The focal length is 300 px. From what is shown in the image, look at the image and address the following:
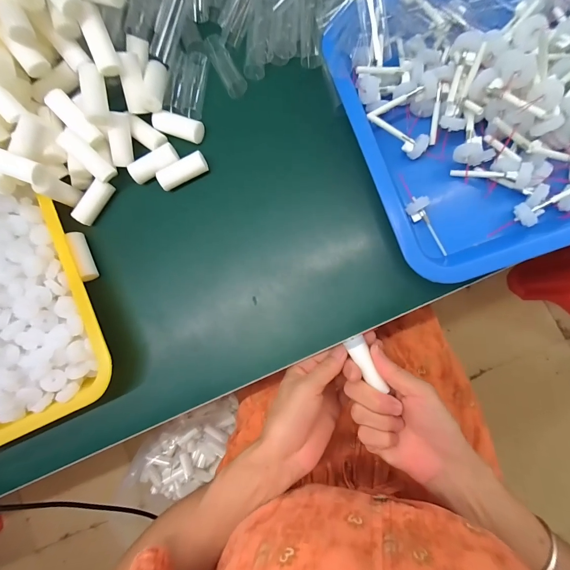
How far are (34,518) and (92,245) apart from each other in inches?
55.71

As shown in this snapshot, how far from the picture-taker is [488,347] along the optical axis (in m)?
1.022

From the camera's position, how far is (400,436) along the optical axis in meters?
0.270

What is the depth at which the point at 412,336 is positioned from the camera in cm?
45.3

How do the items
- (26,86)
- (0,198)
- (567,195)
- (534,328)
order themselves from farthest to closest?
1. (534,328)
2. (0,198)
3. (26,86)
4. (567,195)

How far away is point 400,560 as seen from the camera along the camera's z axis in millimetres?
195

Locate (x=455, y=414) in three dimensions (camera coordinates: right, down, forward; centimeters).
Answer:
(23.6, 17.9, 41.2)

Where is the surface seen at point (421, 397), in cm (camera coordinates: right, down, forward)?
(11.8, 9.7, 25.7)

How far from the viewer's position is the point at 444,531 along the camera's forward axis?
0.699ft

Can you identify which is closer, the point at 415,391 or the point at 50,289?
the point at 415,391

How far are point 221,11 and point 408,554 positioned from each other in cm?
49.6

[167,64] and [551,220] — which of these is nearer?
[551,220]

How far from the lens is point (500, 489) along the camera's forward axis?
0.849 feet

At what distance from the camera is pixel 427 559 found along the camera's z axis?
194 millimetres

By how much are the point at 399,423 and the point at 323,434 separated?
0.070 m

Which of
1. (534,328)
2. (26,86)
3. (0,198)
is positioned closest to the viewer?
(26,86)

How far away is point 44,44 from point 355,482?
526 mm

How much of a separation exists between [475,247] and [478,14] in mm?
203

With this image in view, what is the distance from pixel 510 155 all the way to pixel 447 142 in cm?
5.0

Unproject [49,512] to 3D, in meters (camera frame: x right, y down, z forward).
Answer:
(-0.900, 0.870, 1.137)

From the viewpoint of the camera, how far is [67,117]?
0.958 ft

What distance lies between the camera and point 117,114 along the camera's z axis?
11.58 inches

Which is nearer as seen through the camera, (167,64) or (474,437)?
(167,64)
